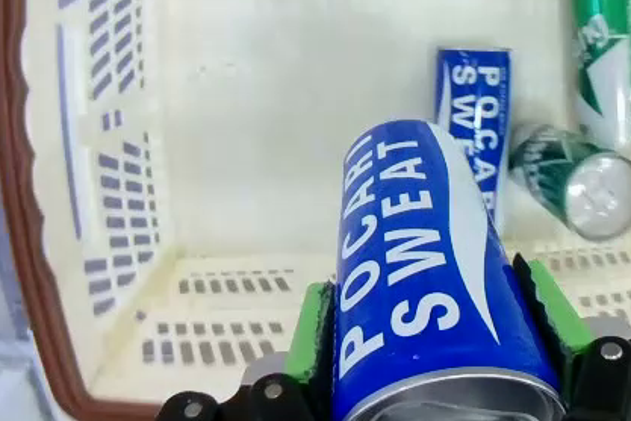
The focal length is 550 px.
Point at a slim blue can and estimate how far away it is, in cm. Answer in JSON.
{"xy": [418, 280], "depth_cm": 11.7}
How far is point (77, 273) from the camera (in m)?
0.228
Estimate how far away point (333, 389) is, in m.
0.107
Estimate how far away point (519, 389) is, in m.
0.096
